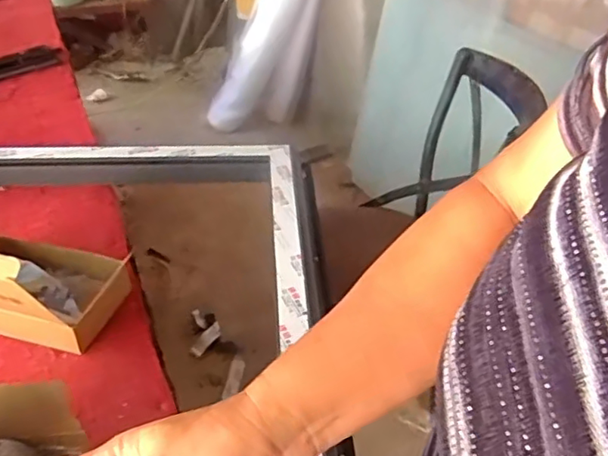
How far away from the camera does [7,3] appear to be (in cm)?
166.4

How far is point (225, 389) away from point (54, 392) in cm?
110.0

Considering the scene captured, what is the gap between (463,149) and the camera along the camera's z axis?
4.646ft

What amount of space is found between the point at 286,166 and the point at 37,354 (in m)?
0.42

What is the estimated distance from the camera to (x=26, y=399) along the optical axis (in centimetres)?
50.0

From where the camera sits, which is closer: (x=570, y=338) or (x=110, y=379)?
(x=570, y=338)

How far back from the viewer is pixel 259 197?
6.879 ft

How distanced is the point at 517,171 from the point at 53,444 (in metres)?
0.46

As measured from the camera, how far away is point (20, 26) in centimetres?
154.6

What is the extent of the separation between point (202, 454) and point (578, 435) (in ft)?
0.58

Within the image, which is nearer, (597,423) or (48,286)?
(597,423)

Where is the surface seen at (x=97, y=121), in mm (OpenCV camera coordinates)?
(-990, -508, 2781)

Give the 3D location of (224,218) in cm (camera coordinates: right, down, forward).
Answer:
(-28.3, -3.1, 204.8)

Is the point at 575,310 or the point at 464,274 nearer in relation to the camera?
the point at 575,310

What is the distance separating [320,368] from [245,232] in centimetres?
173.6

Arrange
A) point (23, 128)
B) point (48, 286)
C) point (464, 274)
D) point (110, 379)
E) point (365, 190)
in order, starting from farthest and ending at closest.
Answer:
1. point (365, 190)
2. point (23, 128)
3. point (48, 286)
4. point (110, 379)
5. point (464, 274)

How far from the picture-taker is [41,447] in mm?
510

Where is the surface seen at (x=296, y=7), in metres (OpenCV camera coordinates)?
(-0.037, -0.995, 2.675)

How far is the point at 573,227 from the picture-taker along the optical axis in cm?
21.6

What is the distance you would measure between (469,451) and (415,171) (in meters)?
2.58

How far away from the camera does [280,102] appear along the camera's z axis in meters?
2.88

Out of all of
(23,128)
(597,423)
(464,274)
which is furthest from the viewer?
(23,128)

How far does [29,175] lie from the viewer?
89.2 centimetres
